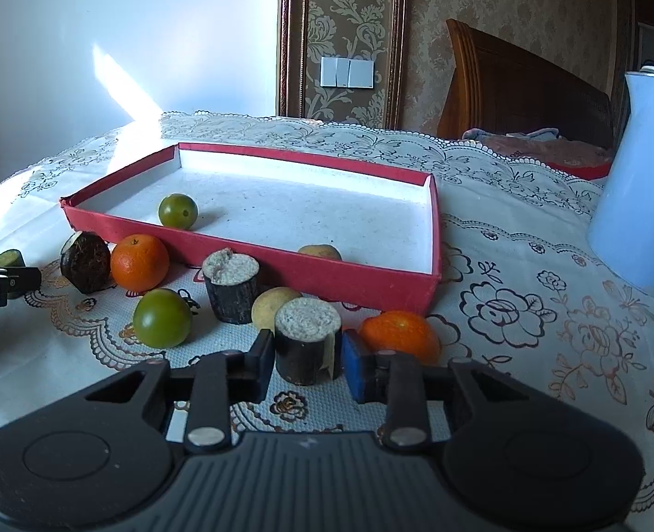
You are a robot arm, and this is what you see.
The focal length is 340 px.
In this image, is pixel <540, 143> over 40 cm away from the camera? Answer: Yes.
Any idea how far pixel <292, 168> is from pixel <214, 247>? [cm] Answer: They're about 19.0 cm apart.
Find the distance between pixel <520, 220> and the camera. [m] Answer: Estimated at 0.346 m.
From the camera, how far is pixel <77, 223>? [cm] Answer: Roughly 24.9 cm.
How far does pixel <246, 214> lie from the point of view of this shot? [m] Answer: About 0.311 m from the camera.
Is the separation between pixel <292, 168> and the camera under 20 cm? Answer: No.
